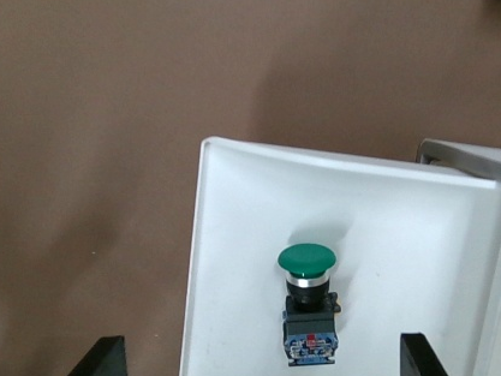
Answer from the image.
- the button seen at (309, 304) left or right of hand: Right
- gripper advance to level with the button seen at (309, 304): 0.139 m
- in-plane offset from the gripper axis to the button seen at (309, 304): 0.023 m right and 0.043 m down
